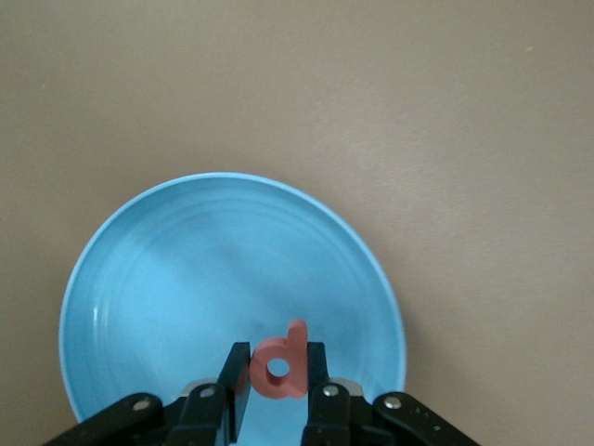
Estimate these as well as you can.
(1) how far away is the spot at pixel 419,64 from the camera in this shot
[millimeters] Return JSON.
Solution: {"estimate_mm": 206}
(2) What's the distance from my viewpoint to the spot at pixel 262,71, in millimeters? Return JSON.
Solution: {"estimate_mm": 217}
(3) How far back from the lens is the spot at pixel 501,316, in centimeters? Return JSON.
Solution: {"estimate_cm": 20.5}
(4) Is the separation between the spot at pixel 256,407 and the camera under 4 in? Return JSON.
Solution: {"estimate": false}
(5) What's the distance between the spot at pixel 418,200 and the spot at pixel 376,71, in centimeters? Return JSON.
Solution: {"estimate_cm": 7.9}
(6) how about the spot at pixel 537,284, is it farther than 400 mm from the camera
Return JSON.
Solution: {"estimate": false}
